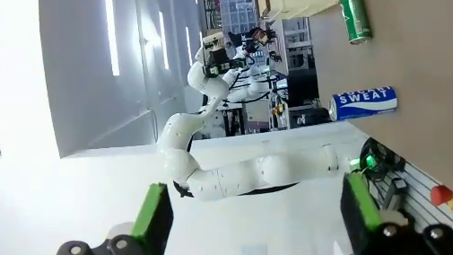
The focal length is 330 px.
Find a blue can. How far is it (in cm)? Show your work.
Pixel: (355, 104)
Opposite edges: (361, 91), (364, 116)
Span in the image = √((364 - 361)² + (116 - 91)²) = 25 px
Real span ≈ 4.6 cm
Depth = focal length · real span / span in the image = 330 · 4.6 / 25 = 60.7 cm
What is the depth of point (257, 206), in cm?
218.2
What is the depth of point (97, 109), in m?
3.017
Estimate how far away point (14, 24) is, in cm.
220.8
